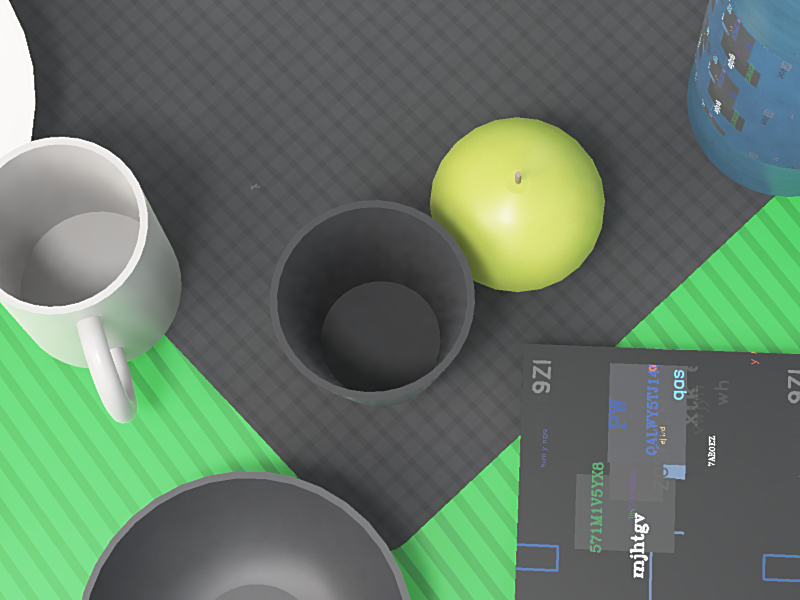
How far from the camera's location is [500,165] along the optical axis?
91.1 centimetres

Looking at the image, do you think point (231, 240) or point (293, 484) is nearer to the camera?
point (293, 484)

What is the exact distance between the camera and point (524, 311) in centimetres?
96.4

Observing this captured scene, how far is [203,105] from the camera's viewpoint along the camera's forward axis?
992 millimetres

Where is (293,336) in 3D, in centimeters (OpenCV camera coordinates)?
(-4.3, 1.5, 90.8)

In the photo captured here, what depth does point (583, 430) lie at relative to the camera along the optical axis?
938 mm

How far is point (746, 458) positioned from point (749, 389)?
0.096 ft

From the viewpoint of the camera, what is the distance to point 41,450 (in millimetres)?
960

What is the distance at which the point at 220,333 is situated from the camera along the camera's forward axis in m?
0.97

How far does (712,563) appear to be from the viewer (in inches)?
36.32

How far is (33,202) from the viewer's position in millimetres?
938

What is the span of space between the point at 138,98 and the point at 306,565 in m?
0.22

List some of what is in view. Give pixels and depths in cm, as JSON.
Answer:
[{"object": "mug", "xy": [80, 254], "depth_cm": 97.4}]

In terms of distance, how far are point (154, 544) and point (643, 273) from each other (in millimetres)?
238

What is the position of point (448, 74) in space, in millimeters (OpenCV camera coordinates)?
(21, -100, 991)

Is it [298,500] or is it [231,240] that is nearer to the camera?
[298,500]
